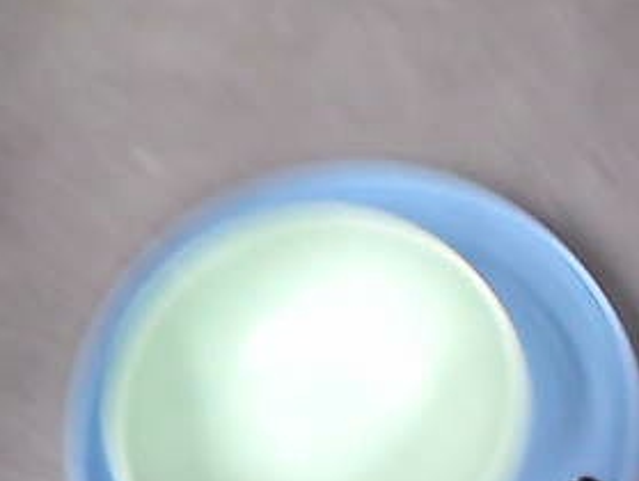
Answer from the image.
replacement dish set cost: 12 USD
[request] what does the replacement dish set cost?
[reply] The replacement dish set costs 12 USD.
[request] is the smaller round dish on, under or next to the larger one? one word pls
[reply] On
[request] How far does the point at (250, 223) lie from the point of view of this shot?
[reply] approximately 0.401 m
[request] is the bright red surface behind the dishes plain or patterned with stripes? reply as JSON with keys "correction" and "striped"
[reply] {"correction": "the surface is greyish, not bright red", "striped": false}
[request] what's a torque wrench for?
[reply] It tightens a bolt or nut to a specific torque.
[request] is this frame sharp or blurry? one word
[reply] Blurry
